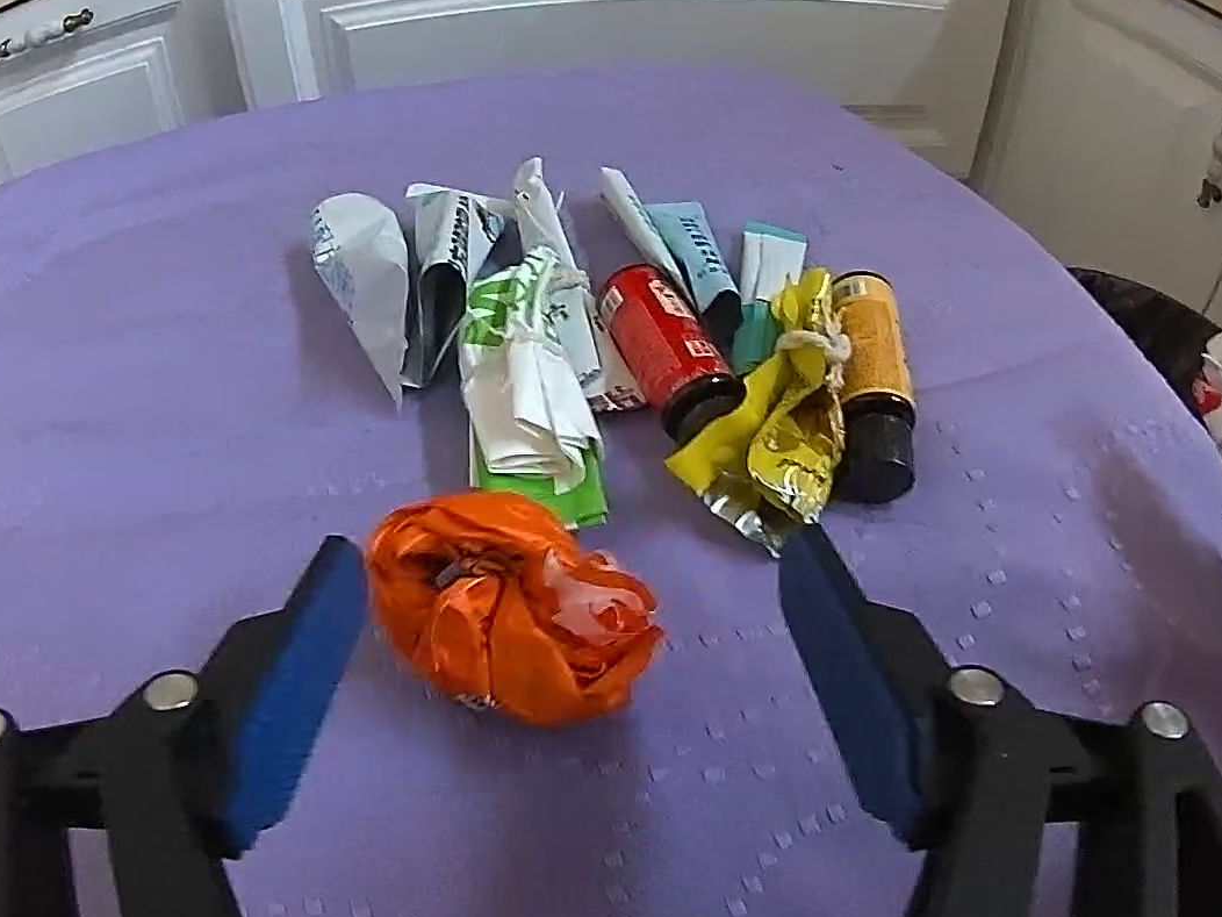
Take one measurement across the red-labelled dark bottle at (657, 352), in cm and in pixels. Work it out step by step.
True span ≈ 2.3 cm
Edges: (629, 371), (700, 325)
Apparent span = √((700 − 629)² + (371 − 325)²) = 85 px
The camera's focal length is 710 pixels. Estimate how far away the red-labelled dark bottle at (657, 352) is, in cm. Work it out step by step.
Distance = focal length × true span ÷ apparent span = 710 × 2.3 ÷ 85 = 19.2 cm
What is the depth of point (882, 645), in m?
0.081
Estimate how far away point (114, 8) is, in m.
0.481
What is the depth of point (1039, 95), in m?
0.631
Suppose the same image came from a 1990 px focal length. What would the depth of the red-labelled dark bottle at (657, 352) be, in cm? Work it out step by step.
Distance = focal length × true span ÷ apparent span = 1990 × 2.3 ÷ 85 = 53.8 cm
